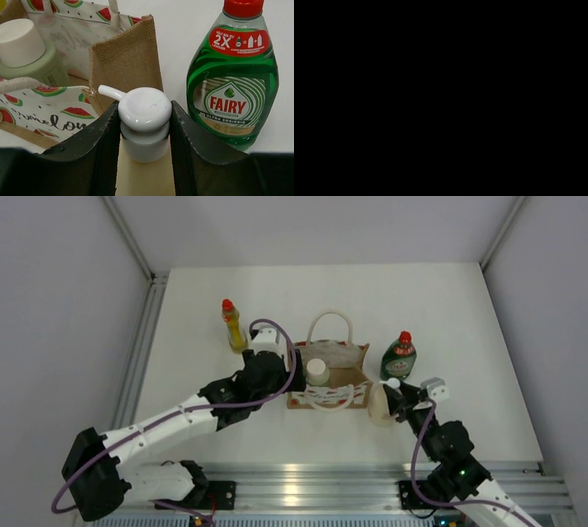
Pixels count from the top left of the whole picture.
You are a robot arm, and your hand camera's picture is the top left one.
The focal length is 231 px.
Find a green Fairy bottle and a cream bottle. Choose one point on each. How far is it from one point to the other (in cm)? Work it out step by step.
Green Fairy bottle: at (233, 77), depth ≈ 20.8 cm
Cream bottle: at (144, 107), depth ≈ 12.9 cm
Gap in the image plane ≈ 8.0 cm
Depth gap = 20.8 - 12.9 = 7.9 cm
Total distance = sqrt(gap in the image plane^2 + depth gap^2) = sqrt(8.0^2 + 7.9^2) = 11.2 cm
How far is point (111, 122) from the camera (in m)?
0.105
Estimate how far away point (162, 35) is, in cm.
48.5
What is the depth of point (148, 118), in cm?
12.3
